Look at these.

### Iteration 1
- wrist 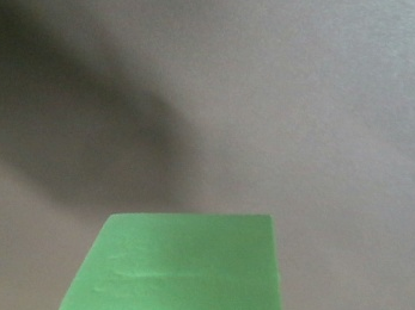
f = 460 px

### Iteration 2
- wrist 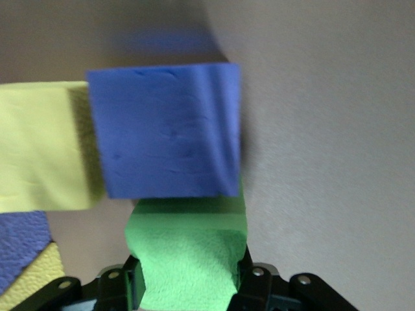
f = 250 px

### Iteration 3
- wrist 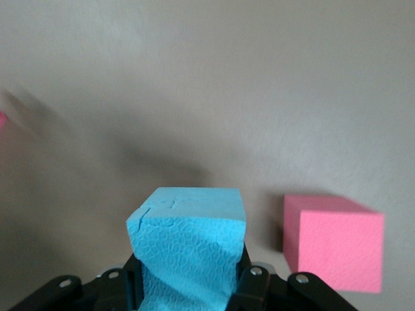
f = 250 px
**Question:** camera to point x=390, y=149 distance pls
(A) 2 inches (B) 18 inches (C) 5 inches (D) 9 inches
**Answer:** (D) 9 inches

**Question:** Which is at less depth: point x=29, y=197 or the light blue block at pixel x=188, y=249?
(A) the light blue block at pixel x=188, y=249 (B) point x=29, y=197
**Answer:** (A) the light blue block at pixel x=188, y=249

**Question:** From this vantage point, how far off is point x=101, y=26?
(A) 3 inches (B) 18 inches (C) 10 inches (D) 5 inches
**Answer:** (C) 10 inches

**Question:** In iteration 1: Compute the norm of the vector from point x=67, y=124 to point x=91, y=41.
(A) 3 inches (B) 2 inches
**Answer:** (B) 2 inches

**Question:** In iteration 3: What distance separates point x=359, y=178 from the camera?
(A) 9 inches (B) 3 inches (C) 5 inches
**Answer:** (A) 9 inches

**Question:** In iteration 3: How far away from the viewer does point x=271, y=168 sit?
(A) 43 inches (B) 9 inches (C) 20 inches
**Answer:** (B) 9 inches

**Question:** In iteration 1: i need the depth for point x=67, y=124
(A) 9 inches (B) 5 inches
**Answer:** (A) 9 inches

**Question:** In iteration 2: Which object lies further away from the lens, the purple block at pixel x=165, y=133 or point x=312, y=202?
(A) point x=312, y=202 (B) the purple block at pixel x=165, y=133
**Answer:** (A) point x=312, y=202

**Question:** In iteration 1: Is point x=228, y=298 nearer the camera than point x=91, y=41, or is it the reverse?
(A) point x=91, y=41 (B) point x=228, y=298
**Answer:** (B) point x=228, y=298

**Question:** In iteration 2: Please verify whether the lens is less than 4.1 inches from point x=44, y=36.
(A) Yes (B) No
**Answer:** (B) No

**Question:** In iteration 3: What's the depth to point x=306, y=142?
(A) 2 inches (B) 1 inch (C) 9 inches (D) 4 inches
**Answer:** (C) 9 inches

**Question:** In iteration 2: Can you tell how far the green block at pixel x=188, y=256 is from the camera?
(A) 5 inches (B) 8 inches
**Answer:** (A) 5 inches

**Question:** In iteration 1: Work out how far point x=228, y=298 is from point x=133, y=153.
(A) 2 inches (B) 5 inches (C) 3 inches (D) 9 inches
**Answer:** (B) 5 inches

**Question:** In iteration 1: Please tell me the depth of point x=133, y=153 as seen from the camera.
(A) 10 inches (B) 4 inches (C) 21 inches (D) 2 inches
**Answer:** (A) 10 inches

